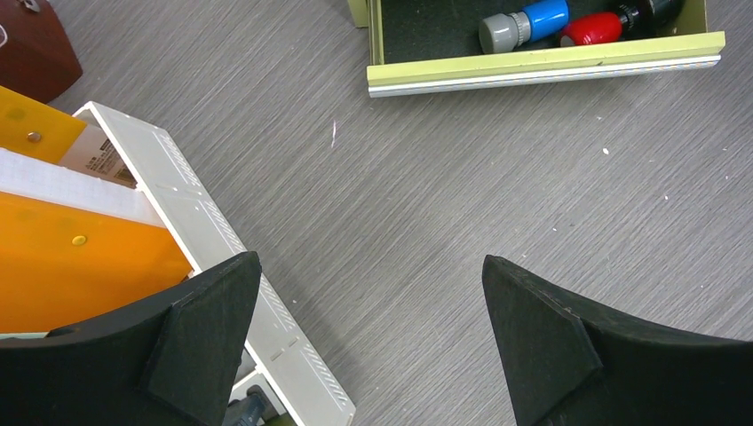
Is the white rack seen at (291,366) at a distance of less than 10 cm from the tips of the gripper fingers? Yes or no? No
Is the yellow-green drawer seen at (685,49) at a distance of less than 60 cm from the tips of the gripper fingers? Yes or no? Yes
